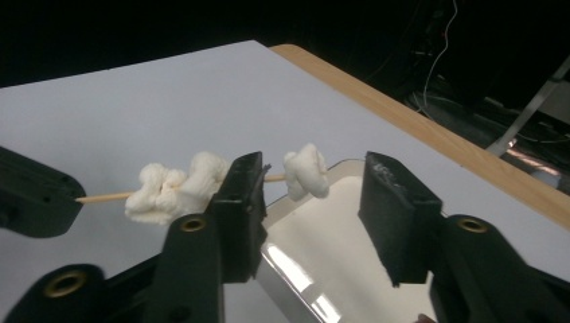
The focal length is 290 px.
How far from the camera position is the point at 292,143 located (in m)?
0.330

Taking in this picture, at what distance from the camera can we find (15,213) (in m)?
0.114

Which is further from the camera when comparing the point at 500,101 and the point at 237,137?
the point at 500,101

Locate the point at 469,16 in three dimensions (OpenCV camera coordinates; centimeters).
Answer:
(92.8, -72.2, 145.1)

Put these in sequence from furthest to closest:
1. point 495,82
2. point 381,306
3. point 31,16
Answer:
point 495,82 → point 31,16 → point 381,306

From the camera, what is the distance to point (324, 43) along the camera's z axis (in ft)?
5.197

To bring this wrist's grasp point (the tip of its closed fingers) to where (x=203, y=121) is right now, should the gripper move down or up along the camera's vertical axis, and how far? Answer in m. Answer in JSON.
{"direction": "up", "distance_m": 0.052}

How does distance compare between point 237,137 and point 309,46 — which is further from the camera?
point 309,46

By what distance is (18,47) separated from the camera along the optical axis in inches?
26.68

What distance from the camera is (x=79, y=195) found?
4.96 inches

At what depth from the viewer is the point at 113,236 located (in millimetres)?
222

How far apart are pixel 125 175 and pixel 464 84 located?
1.753m

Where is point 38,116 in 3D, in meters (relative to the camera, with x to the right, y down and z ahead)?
(-0.264, -0.048, 0.311)

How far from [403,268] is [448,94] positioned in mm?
1926

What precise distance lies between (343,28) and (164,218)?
1573mm

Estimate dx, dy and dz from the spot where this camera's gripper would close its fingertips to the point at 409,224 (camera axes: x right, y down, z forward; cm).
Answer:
(2.2, 0.9, -4.1)

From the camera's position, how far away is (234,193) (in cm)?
7.5

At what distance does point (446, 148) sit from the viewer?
1.291ft

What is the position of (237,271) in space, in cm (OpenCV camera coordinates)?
(-1.2, 2.8, 7.6)

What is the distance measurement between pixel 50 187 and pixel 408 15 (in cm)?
148.8

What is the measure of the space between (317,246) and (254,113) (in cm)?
19.3

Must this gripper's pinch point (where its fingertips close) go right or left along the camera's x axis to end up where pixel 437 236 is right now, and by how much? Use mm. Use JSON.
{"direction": "right", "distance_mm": 28}

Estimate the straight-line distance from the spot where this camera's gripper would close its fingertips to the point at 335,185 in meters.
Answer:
0.180

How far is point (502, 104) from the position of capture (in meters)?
1.475

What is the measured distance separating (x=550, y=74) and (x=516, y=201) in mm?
1412

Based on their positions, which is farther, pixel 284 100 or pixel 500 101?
pixel 500 101

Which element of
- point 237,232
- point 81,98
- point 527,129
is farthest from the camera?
point 527,129
